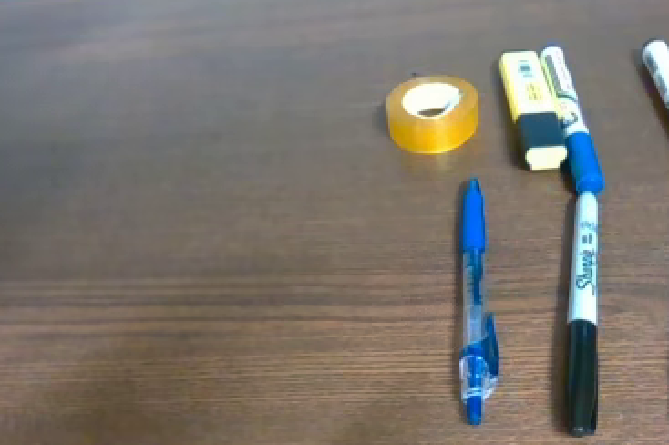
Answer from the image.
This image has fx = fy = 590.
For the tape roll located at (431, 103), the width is 5.3 centimetres.
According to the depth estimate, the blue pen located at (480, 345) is 24.8 centimetres from the camera.
